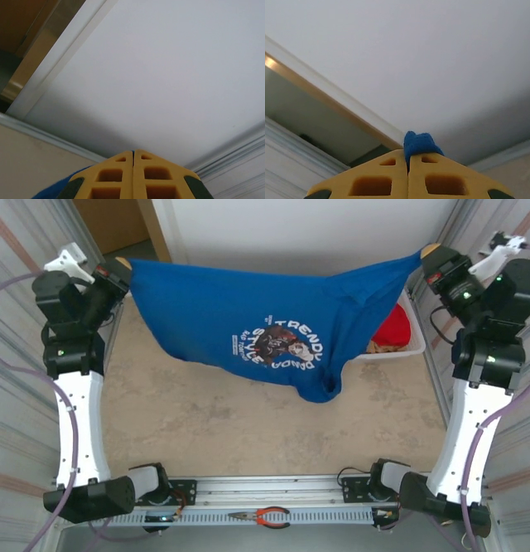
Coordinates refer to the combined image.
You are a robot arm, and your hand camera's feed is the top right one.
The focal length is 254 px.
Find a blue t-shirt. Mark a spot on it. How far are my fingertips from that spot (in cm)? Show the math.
Where the fingertips would meet: at (410, 160), depth ≈ 9.4 cm
Blue t-shirt: at (419, 143), depth ≈ 8.4 cm
Ahead = object depth - fingertip depth = 8.4 - 9.4 = -1.0 cm
Right of the fingertips ≈ 0.3 cm
Down from the fingertips ≈ -0.9 cm
Straight-line distance = √(ahead² + right² + down²) = √((-1.0)² + 0.3² + (-0.9)²) = 1.4 cm
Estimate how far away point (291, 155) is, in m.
0.928
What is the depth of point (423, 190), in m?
0.063
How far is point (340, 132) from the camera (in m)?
3.384
